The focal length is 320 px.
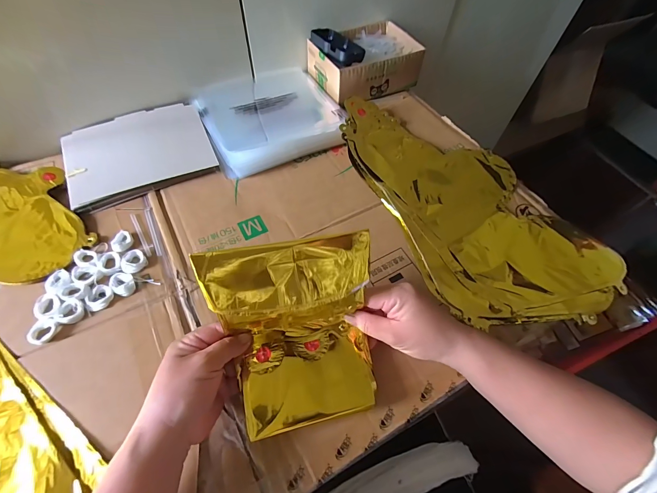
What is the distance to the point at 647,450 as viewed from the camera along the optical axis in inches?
10.13

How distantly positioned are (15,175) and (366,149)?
0.53 m

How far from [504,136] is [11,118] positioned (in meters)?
1.49

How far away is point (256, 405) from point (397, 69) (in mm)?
587

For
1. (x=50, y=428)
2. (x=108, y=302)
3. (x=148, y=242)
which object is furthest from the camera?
(x=148, y=242)

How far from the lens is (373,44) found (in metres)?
0.62

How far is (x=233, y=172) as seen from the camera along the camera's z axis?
1.577ft

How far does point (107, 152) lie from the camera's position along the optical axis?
526 millimetres

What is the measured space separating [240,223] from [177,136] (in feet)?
0.91

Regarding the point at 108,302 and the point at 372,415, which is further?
the point at 108,302

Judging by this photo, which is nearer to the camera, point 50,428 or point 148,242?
point 50,428

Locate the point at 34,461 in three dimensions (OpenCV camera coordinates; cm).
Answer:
(-26.8, 19.5, 28.7)

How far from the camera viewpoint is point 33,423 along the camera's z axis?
0.992 feet

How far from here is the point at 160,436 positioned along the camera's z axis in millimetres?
243

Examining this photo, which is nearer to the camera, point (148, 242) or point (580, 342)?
point (148, 242)

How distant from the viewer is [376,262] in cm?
41.7

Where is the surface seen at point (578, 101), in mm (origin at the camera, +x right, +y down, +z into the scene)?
(1057, -613, 1333)

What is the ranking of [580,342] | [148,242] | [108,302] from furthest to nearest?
[580,342], [148,242], [108,302]

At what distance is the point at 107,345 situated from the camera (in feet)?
1.14

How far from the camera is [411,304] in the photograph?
30.2 centimetres

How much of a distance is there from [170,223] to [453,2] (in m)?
0.74

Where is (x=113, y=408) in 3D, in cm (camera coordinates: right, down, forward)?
(-21.6, 16.3, 31.7)

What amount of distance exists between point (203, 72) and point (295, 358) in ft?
2.11
